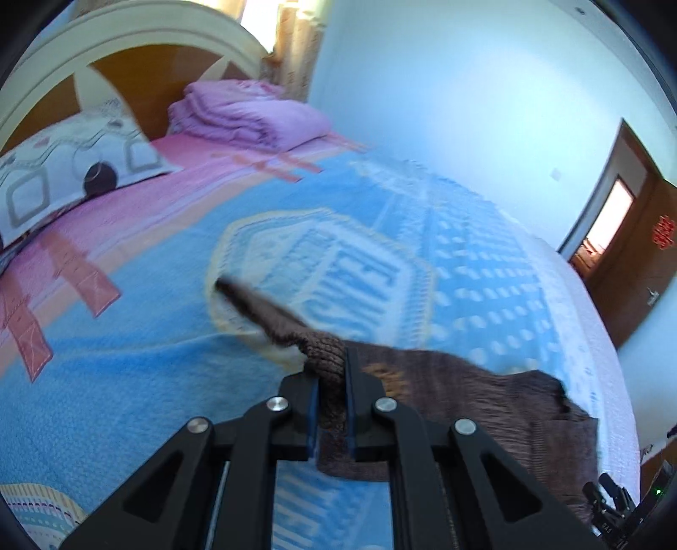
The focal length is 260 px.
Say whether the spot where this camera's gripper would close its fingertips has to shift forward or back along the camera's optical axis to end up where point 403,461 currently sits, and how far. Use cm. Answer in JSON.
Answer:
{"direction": "back", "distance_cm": 8.2}

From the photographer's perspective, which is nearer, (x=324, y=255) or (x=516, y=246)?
(x=324, y=255)

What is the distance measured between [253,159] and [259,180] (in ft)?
0.424

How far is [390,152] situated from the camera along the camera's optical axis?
1.847 meters

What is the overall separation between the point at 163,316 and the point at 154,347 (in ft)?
0.128

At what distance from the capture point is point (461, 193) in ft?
3.303

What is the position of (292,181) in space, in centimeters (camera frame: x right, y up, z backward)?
(-8.7, 24.0, -54.5)

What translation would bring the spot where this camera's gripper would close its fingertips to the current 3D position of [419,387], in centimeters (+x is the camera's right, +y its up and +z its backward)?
(9.7, -7.4, -12.6)

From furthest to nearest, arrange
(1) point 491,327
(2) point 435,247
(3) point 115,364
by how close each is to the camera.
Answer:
(2) point 435,247 > (1) point 491,327 > (3) point 115,364

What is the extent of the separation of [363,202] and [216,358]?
0.469 m

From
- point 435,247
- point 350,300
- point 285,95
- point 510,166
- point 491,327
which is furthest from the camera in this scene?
point 510,166

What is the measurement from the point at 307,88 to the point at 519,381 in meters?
1.808

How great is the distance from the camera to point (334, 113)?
179.9 cm

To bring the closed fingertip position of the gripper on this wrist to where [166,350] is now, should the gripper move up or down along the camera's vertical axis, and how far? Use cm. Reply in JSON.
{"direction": "down", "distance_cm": 2.4}

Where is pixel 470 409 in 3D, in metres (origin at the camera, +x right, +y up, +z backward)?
(0.163, -0.142, -0.245)

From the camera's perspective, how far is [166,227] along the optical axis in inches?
12.89

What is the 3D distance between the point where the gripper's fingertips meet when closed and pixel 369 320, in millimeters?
193

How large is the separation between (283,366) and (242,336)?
52mm

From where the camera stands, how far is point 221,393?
0.662 ft

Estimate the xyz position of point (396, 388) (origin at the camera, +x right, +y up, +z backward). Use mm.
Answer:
(68, -105, -248)

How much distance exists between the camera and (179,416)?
0.172m

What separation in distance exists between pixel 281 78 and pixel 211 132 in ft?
2.132

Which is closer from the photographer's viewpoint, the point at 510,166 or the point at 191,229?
the point at 191,229

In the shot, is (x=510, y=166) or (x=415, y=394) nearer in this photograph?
(x=415, y=394)

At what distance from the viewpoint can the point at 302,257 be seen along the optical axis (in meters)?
0.369

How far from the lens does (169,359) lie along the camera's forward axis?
0.203 metres

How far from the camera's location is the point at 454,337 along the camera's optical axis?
0.336m
